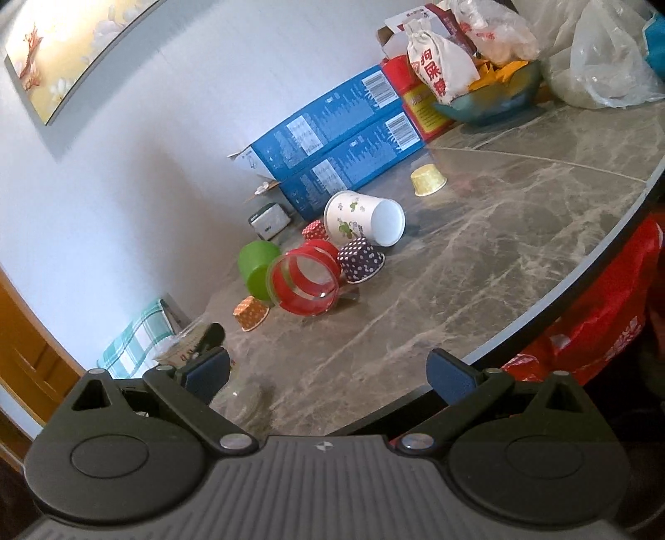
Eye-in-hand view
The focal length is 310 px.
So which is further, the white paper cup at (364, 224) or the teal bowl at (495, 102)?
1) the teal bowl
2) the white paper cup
1
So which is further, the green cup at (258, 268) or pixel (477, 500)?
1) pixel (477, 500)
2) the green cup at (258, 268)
2
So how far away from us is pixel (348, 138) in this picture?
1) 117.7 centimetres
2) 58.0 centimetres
2
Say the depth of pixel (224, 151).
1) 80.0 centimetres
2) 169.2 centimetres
1
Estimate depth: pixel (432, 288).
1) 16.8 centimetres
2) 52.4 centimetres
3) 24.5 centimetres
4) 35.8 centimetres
3
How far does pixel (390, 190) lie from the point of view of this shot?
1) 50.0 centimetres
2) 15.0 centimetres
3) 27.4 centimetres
1
